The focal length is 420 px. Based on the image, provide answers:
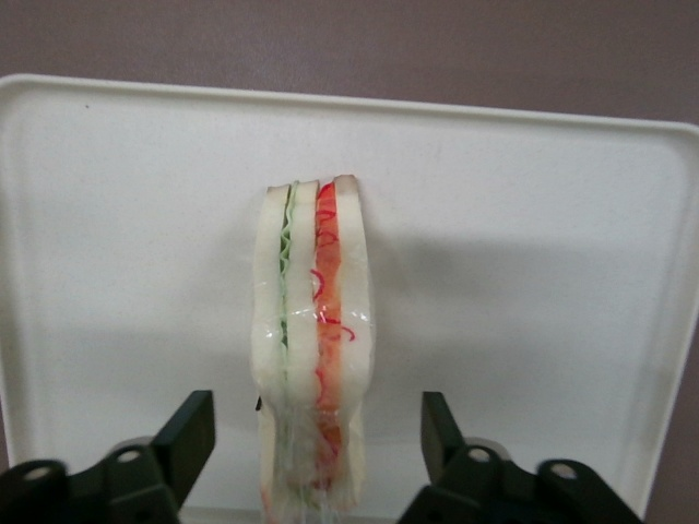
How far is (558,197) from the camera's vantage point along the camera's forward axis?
223 millimetres

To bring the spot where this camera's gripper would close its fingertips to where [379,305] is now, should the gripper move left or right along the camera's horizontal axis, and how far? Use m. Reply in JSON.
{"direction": "right", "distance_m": 0.027}

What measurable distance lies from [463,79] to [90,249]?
0.711 feet

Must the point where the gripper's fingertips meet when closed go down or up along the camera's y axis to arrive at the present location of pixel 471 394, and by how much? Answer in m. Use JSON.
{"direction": "down", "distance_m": 0.022}

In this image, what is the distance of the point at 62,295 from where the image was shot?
23.5 centimetres

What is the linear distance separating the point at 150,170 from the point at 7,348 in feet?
0.442

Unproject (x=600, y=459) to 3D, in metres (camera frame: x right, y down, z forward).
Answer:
(0.152, 0.117, 0.258)

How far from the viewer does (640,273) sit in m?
0.232

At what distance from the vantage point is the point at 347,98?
21.1cm

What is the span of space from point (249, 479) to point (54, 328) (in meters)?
0.146

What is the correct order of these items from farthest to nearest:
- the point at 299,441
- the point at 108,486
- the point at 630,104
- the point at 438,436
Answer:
the point at 630,104
the point at 299,441
the point at 438,436
the point at 108,486

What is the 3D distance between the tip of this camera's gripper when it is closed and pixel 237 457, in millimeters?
128

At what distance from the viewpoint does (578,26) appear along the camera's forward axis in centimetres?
20.6

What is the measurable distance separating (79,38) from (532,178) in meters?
0.239

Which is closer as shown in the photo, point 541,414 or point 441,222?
point 441,222

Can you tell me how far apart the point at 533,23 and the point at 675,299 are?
0.550 feet

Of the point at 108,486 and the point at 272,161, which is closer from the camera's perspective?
the point at 108,486

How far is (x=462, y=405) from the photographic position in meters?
0.250

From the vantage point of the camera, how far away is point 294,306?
0.541ft

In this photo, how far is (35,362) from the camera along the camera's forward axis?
0.244 meters

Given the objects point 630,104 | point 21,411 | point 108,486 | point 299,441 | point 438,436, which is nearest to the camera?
point 108,486

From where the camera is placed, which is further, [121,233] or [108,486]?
[121,233]

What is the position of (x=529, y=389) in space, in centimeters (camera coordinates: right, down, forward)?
(10.4, 7.1, 24.7)

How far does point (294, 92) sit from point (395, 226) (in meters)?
0.086

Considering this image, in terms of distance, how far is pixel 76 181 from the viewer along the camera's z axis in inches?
8.72

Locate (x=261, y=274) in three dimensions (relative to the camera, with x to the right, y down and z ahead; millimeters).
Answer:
(-38, 3, 175)

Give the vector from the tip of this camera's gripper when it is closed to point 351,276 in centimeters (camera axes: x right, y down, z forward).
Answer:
(1.2, -4.9, 0.9)
